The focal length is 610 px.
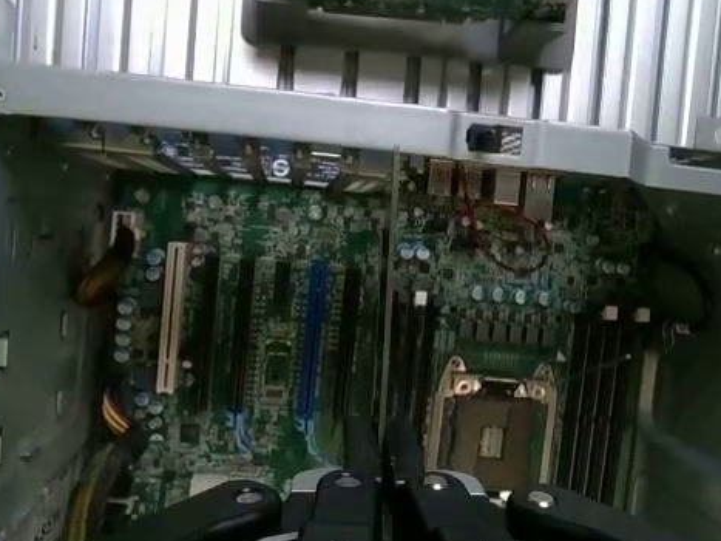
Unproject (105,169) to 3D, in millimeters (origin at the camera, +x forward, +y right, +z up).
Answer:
(326, -140, 56)

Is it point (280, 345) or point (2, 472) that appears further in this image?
point (280, 345)

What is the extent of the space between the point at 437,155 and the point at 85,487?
216 mm

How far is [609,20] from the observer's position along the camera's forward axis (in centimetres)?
39.3

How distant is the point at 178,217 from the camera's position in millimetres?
349

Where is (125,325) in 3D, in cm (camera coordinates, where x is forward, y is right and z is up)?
(34.2, -13.5, -3.1)

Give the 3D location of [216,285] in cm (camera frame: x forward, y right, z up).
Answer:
(34.8, -8.3, -0.8)

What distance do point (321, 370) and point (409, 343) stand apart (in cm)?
5.5

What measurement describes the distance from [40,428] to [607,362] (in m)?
0.321

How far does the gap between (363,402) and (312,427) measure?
3.4cm

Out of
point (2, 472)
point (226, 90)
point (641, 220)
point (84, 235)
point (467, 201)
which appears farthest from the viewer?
point (641, 220)

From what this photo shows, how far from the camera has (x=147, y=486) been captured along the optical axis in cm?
35.7

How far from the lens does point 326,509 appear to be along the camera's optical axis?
0.099 metres

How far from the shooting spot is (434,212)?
1.199 feet

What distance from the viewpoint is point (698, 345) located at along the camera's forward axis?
1.139ft

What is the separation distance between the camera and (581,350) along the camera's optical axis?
15.07 inches

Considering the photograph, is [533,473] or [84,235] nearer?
[84,235]

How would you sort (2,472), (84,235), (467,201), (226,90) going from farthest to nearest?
1. (467,201)
2. (84,235)
3. (2,472)
4. (226,90)

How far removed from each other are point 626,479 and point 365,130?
0.308 meters

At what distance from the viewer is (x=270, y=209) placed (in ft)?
1.165

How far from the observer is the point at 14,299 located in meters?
0.233

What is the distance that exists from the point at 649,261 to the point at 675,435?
103mm
